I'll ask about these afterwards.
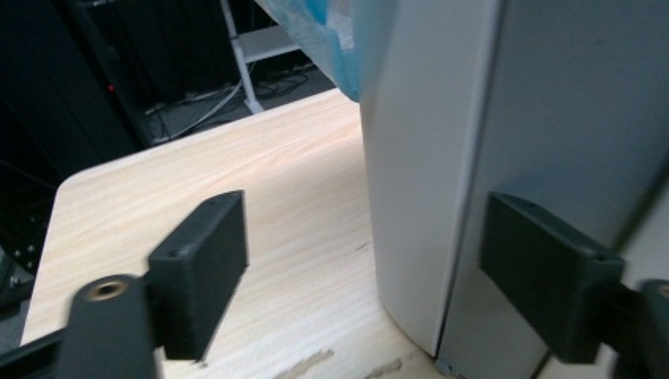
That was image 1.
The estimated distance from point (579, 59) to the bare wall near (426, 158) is 4.2 centimetres.
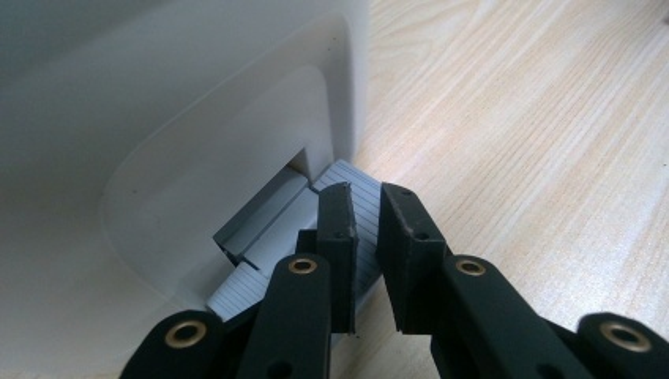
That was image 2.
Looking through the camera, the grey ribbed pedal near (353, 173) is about 11.1 centimetres away.
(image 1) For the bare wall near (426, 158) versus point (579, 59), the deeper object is the bare wall near (426, 158).
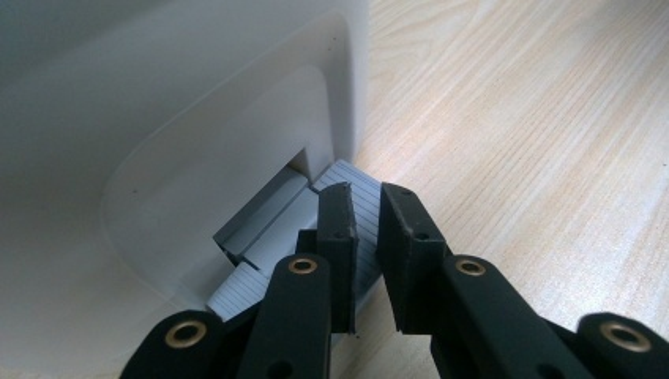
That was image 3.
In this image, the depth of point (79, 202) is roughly 6.1 centimetres.
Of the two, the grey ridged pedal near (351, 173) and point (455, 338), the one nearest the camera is point (455, 338).
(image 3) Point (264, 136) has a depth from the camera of 7.9 centimetres.
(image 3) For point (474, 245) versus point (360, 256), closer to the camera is point (360, 256).
